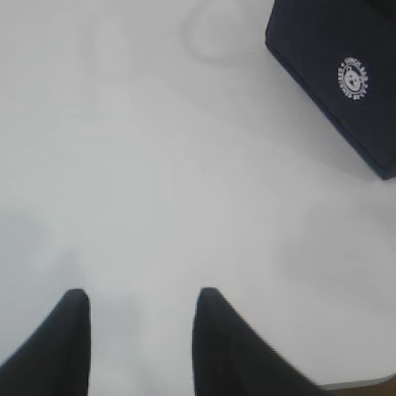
Q1. I want to point straight at the bag at (367, 65). In my camera view, up or down?
A1. Up.

Q2. How far is the bag at (367, 65) displaced sideways from the gripper fingers (centimetres)?
A2. Right by 17.9 cm.

Q3. What's the depth of the bag at (367, 65) in this frame (centimetres)?
A3. 37.9 cm.

